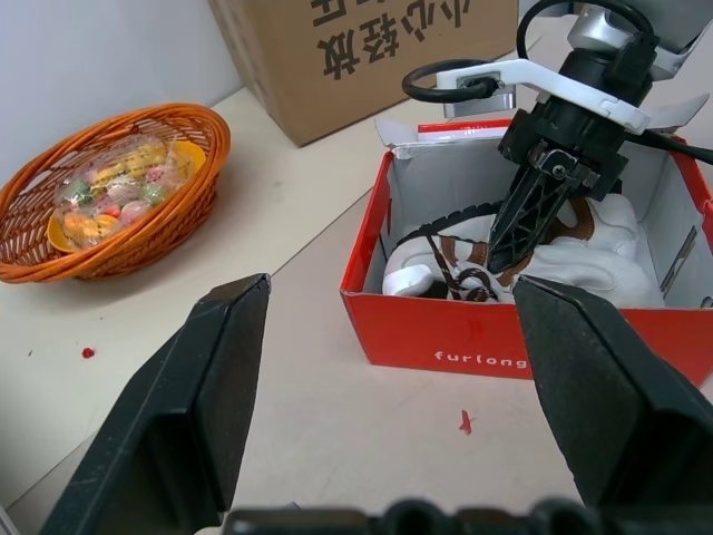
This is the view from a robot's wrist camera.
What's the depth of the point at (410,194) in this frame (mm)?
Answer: roughly 356 mm
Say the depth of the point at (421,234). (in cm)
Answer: roughly 30.6 cm
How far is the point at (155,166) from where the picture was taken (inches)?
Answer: roughly 18.8 in
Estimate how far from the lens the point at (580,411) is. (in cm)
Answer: roughly 7.4 cm
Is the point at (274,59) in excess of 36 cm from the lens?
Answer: yes
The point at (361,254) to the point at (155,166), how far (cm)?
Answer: roughly 32.0 cm
